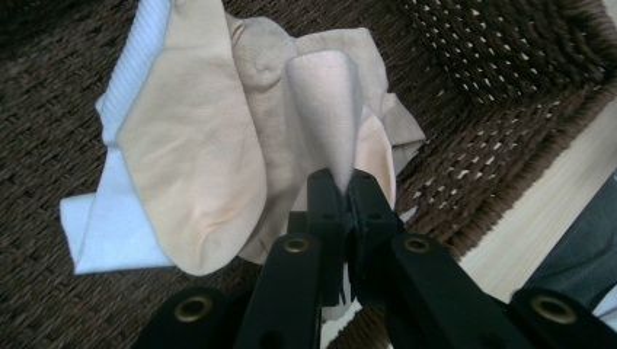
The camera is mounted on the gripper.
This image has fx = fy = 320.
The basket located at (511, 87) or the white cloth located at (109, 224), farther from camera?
the basket
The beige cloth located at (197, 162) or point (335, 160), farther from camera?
the beige cloth located at (197, 162)
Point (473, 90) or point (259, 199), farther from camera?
point (473, 90)
